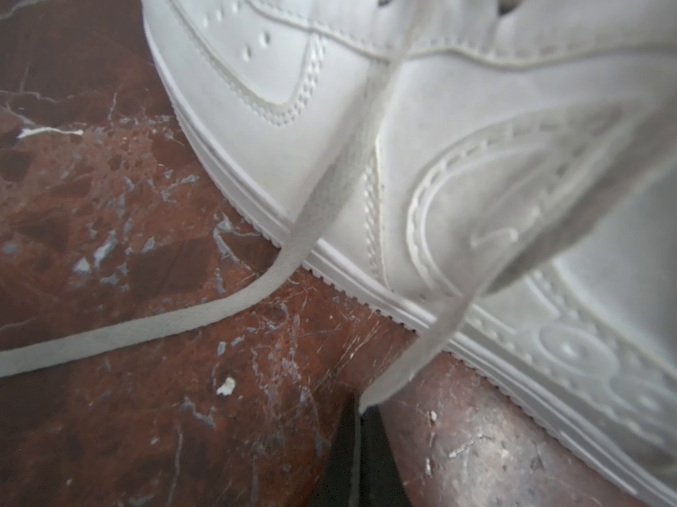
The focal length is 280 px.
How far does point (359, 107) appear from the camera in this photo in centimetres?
6.3

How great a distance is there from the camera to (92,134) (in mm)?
136

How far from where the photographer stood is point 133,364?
11.0 centimetres

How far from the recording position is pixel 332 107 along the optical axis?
0.221ft

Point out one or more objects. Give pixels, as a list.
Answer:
- flat off-white lace [432,334]

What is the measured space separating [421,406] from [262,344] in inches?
2.39

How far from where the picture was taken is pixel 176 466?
0.100m

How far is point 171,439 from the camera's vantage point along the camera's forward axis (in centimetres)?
10.2

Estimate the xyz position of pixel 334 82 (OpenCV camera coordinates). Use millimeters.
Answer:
(-1, -37, 66)

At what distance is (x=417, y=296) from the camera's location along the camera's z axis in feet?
0.223

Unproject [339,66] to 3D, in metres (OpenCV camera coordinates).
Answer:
(0.000, -0.039, 0.064)

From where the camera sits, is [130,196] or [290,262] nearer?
[290,262]

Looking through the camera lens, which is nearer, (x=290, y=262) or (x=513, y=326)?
(x=513, y=326)

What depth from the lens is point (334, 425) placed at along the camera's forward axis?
9.9 centimetres

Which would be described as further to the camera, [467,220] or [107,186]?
[107,186]

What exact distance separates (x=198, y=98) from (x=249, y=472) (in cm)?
11.5

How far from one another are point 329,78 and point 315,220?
32 mm
